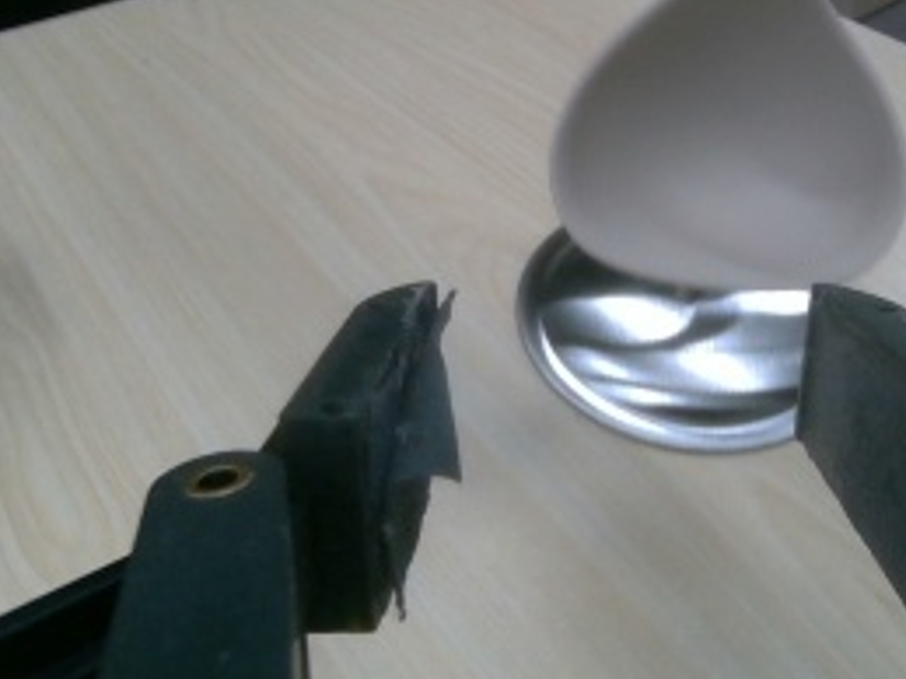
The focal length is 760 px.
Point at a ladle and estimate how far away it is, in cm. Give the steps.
Position in the image: (729, 162)
Edge pixels: (585, 78), (872, 78)
Apparent size = 872 - 585 = 287 px
True size ≈ 7.2 cm
Distance = focal length · true size / apparent size = 760 · 7.2 / 287 = 19.1 cm
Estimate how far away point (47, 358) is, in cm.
30.2
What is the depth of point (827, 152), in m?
0.20
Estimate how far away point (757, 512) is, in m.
0.26
